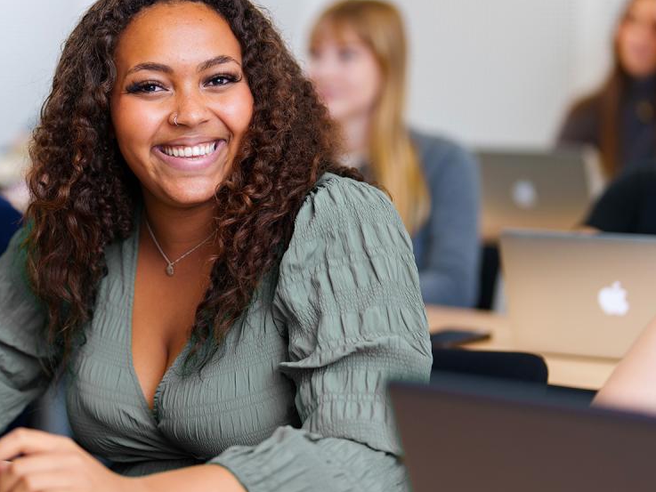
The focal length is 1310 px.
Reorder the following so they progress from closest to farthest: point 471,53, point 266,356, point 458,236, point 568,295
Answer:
point 266,356 < point 568,295 < point 458,236 < point 471,53

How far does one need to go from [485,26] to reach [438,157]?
2675mm

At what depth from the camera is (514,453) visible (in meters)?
0.99

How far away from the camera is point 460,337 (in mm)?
2876

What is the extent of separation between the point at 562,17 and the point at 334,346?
15.9 feet

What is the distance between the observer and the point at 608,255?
2606 millimetres

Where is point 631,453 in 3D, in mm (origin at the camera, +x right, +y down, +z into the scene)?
(212, 145, 946)

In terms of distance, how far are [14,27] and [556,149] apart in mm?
3810

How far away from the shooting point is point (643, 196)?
3352 mm

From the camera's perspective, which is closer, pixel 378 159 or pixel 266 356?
pixel 266 356

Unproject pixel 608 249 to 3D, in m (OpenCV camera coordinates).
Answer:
(0.54, 0.01, 2.60)

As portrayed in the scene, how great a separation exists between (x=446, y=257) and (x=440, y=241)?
0.07 metres

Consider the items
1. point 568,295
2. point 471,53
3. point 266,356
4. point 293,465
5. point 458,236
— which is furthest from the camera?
point 471,53

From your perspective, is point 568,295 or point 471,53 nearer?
point 568,295

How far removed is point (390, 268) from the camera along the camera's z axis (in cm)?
173

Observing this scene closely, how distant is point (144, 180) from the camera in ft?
6.24

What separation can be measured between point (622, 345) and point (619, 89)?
2885 millimetres

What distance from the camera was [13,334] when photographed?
1977mm

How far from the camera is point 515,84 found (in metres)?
6.37

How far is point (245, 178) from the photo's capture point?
1.88 m

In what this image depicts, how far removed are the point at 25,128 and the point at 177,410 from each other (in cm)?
582

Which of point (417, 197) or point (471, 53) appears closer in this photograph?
point (417, 197)

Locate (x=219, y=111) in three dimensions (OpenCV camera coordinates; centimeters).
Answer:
(-15, -19, 186)
